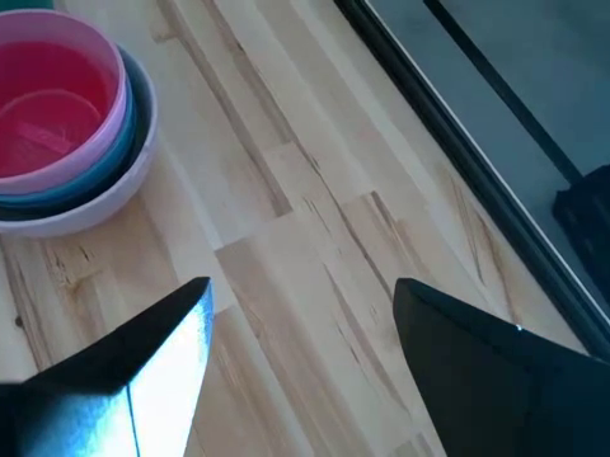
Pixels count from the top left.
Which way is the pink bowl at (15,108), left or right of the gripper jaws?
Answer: left
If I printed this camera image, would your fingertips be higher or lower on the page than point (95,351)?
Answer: Higher.
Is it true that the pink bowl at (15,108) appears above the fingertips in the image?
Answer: Yes.
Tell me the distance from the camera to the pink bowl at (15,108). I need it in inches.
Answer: 13.6 inches.
